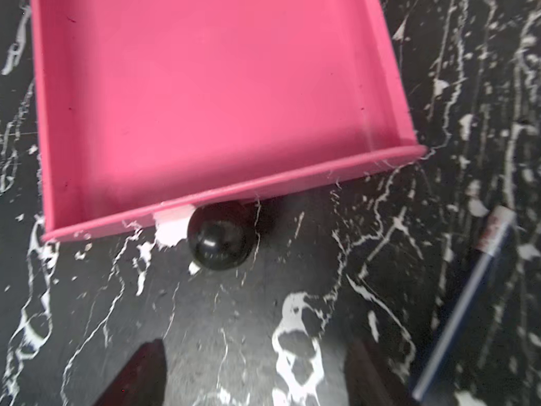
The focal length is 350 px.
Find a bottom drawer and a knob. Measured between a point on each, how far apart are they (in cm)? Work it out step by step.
Bottom drawer: at (204, 49), depth ≈ 19.7 cm
Knob: at (219, 242), depth ≈ 14.8 cm
Offset across the image ≈ 9.2 cm
Depth offset = 19.7 − 14.8 = 4.9 cm
Distance = √(offset across the image² + depth offset²) = √(9.2² + 4.9²) = 10.4 cm
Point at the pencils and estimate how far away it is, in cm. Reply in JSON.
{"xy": [468, 292], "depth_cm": 14.2}
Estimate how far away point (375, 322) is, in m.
0.152
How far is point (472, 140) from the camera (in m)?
0.154
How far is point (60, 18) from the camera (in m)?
0.207
